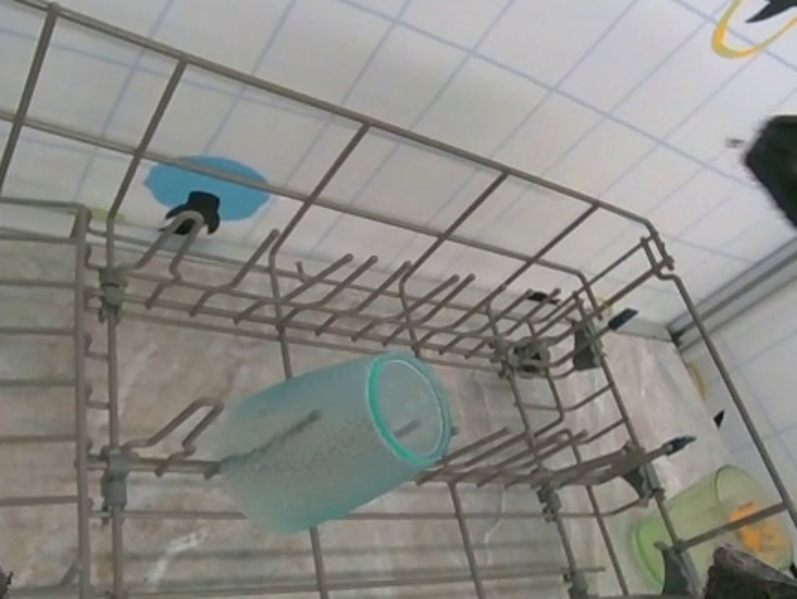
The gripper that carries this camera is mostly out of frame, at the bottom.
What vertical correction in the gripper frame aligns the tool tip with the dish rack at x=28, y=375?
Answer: down by 12.1 cm
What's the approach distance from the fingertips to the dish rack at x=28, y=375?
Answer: 27.0 cm
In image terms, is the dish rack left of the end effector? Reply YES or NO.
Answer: YES
